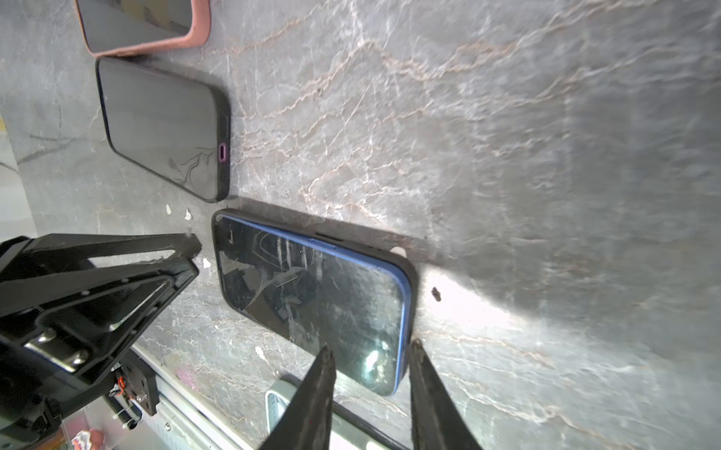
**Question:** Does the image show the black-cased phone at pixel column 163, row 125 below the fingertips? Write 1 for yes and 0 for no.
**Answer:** 0.

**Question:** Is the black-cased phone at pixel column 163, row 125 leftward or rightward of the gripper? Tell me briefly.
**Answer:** Looks like left.

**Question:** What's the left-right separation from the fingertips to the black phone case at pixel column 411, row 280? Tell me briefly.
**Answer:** Probably 2.2 cm right.

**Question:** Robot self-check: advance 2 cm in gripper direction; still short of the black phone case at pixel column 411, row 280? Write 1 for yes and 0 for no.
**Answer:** 1

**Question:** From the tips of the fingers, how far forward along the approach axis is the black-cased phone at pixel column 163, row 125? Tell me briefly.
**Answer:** Estimated 13.3 cm.

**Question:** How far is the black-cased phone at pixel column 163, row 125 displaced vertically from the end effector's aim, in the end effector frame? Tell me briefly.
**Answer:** About 6.0 cm up.

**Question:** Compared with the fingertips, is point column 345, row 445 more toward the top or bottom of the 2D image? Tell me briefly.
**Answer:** Point column 345, row 445 is nearer the bottom of the 2D image than the fingertips.

